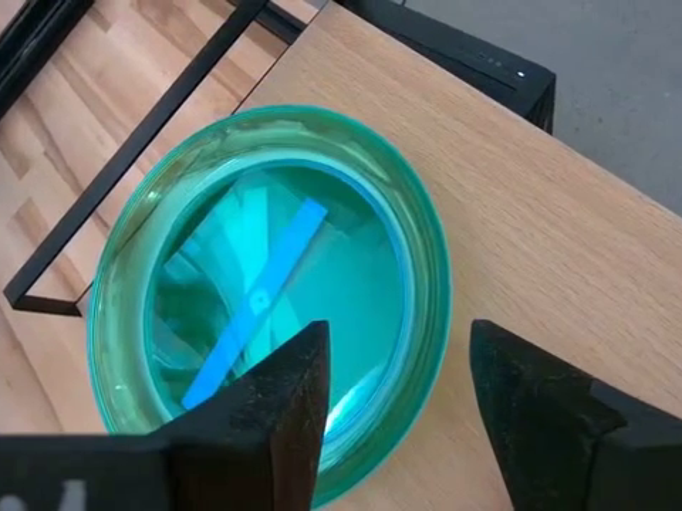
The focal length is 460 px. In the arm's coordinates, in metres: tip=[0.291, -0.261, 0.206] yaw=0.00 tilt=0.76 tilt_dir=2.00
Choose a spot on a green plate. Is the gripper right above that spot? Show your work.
Green plate: at (282, 162)
Going straight down, the gripper lands at: (448, 359)
Error right in the picture ~ -0.061 m
Error up in the picture ~ 0.080 m
Picture right, in the arm's axes = (cos(yaw), sin(yaw)) = (cos(0.00), sin(0.00)) = (1.000, 0.000)
Picture up, in the arm's axes = (-sin(yaw), cos(yaw)) = (0.000, 1.000)
Move = error right * picture right + error up * picture up = -0.061 * (1.000, 0.000) + 0.080 * (0.000, 1.000) = (-0.061, 0.080) m
Goal = tip + move = (0.291, -0.261) + (-0.061, 0.080) = (0.230, -0.181) m
Length of the move = sqrt((-0.061)**2 + 0.080**2) = 0.101 m
Lined up (within 0.02 m)? 0.101 >= 0.02, so no
